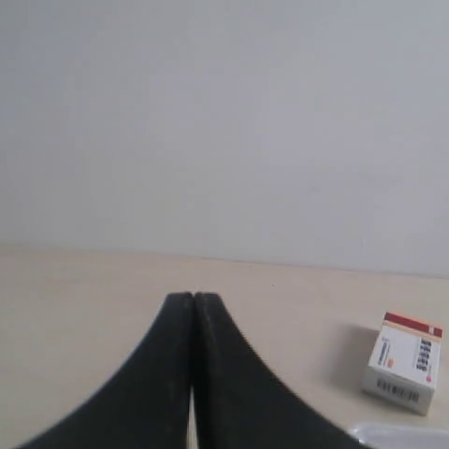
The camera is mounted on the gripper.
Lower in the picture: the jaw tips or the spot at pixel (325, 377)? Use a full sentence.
In the picture, the spot at pixel (325, 377) appears lower than the jaw tips.
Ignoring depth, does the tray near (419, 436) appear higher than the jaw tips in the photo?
Nope.
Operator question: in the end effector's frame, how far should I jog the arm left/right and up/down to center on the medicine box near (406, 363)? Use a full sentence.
It's 206 mm to the right and 232 mm down in the gripper's frame.
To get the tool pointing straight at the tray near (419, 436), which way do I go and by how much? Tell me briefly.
I'd say 191 mm to the right and 253 mm down.
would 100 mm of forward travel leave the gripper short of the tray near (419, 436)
yep
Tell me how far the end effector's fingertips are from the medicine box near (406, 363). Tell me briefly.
That's about 410 mm.
